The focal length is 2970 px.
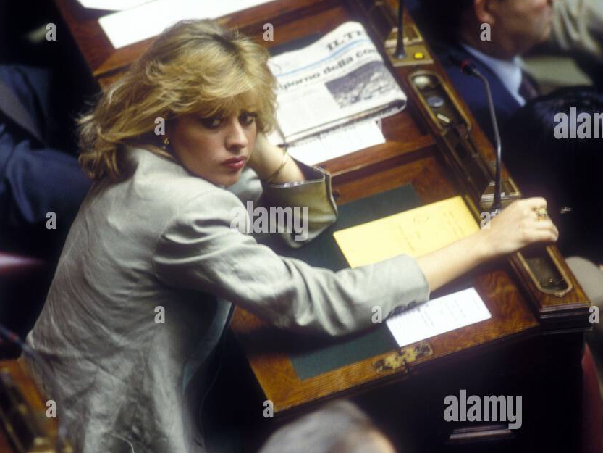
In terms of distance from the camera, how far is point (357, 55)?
853 centimetres

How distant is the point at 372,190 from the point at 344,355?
66 centimetres

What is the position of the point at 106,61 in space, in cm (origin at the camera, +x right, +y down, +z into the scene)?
(-55, -46, 835)

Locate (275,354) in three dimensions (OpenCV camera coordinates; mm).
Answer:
(-68, 333, 7720)

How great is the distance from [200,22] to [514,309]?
1156 millimetres

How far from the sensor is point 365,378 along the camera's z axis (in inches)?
301

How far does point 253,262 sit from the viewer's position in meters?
7.59

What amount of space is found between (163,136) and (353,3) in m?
1.17

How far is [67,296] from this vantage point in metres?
7.92

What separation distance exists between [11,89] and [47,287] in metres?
0.65

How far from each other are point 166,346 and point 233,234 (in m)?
0.36

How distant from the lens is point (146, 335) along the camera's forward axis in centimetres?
775

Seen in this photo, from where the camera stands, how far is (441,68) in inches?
336

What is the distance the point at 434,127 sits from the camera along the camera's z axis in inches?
328

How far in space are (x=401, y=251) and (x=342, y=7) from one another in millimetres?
1064

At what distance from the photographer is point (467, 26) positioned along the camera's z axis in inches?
340

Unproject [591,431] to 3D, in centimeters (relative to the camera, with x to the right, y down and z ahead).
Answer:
(79, 56, 808)

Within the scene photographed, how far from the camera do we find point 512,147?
8.30 metres
